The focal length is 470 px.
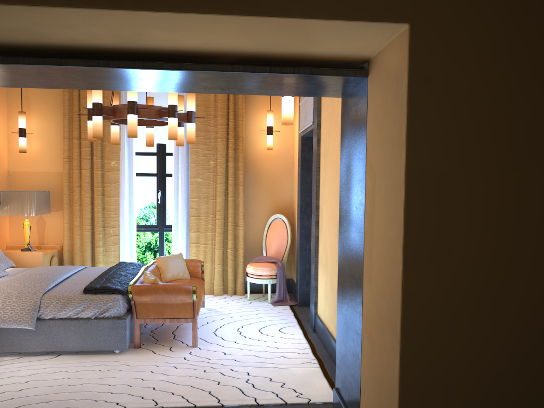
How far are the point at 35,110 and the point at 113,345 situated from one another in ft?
12.5

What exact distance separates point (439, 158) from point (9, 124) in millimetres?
6162

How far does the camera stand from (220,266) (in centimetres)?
649

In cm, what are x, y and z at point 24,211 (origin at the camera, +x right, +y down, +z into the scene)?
(-302, -3, 575)

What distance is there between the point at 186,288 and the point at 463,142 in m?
3.03

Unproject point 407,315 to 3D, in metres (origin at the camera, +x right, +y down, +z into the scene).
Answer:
(0.57, 0.43, 1.99)

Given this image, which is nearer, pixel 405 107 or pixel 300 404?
pixel 405 107

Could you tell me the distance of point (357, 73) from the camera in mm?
2463

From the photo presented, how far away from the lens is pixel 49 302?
415cm

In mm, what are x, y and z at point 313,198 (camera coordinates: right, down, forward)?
(443, -159, 5005)

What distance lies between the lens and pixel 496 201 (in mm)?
1998

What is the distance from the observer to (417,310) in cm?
199

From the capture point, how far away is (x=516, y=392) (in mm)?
2059

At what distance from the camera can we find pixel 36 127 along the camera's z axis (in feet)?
20.9

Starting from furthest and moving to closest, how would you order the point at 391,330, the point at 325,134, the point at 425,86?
the point at 325,134 > the point at 391,330 > the point at 425,86

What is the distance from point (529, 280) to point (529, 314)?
15 centimetres

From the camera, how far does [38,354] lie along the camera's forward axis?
419cm

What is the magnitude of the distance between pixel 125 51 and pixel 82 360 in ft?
9.28

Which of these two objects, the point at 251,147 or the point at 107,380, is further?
the point at 251,147

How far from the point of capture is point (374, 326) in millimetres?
2337

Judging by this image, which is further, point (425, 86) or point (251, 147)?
point (251, 147)

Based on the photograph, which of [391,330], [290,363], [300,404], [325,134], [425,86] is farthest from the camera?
[325,134]

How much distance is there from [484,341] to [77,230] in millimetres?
5528
